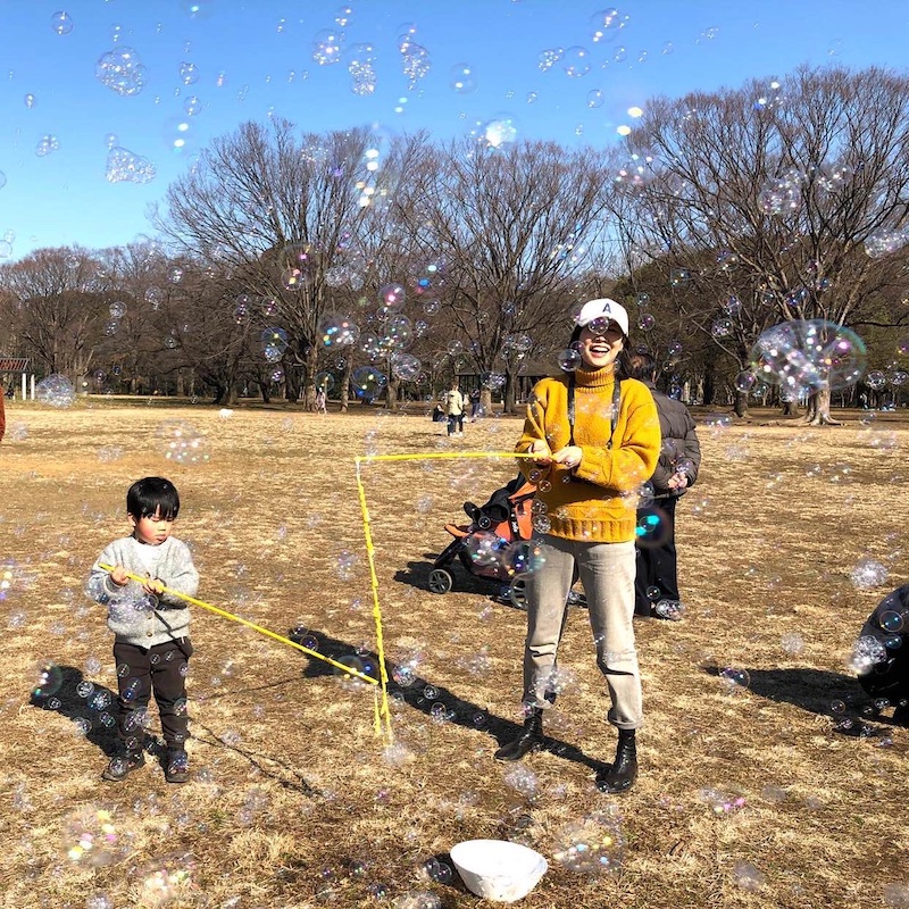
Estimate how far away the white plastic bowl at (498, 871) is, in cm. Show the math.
Edge pixels: (449, 853), (548, 867)
True size: about 35.8 cm
Size in pixels = sqrt((548 - 449)^2 + (867 - 853)^2) = 100 px
Focal length: about 780 px
Distance from the camera = focal length * true size / size in pixels = 780 * 35.8 / 100 = 279.2 cm
